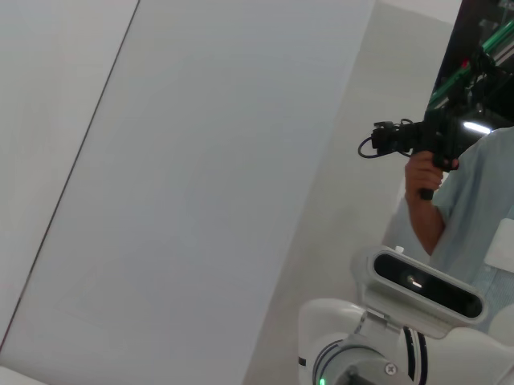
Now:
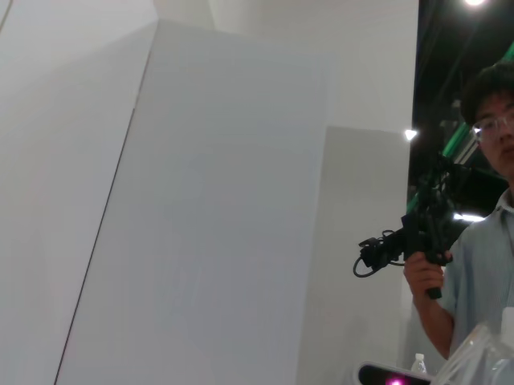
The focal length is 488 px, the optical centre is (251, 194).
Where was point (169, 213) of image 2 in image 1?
[189, 63]
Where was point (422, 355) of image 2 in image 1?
[402, 248]
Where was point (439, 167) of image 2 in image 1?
[479, 66]
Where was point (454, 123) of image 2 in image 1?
[495, 24]
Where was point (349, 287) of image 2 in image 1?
[350, 174]
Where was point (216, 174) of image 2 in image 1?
[245, 28]
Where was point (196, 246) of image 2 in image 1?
[212, 103]
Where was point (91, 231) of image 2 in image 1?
[105, 66]
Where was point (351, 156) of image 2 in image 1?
[384, 39]
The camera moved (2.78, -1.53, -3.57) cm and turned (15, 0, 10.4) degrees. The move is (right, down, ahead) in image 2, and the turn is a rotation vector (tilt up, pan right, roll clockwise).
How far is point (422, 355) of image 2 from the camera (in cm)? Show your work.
Match in image 1: (402, 248)
Lens distortion: small
Without the rotation = (402, 248) rotated by (-15, 0, -10.4) degrees = (431, 353)
Shift in x = 431 - 422 = 9 px, too small to triangulate
Depth by eye ≈ 187.6 cm
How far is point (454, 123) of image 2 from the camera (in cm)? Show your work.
Match in image 1: (495, 24)
Lens distortion: small
Without the rotation = (495, 24) rotated by (-15, 0, -10.4) degrees = (458, 120)
Shift in x = 458 - 454 = 4 px, too small to triangulate
Depth by eye ≈ 484.6 cm
